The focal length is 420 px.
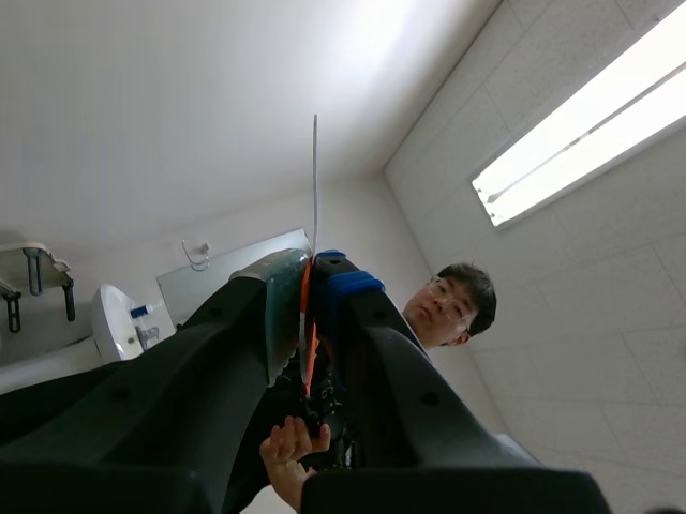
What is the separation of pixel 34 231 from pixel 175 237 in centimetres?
75.0

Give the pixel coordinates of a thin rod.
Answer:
(315,183)

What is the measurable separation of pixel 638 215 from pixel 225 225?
6.892 ft

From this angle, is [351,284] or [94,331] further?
[94,331]

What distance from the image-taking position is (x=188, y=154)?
1.75 m

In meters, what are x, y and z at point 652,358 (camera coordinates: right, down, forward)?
(1.114, 0.381, 1.525)

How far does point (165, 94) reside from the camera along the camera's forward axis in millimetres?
1364

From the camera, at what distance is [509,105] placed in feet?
5.43

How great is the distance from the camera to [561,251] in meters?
1.72

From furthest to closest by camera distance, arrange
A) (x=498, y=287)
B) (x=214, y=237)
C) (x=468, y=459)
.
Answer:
(x=214, y=237) → (x=498, y=287) → (x=468, y=459)

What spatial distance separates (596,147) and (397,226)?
1564 millimetres

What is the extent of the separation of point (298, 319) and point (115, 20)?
4.090ft

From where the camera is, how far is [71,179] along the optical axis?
159.7cm

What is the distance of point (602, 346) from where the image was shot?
1710mm

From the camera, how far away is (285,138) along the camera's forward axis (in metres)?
1.93

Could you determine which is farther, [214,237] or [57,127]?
[214,237]

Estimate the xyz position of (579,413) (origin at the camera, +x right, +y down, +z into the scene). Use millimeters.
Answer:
(1103, 765, 1993)

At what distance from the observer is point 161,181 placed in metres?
1.87
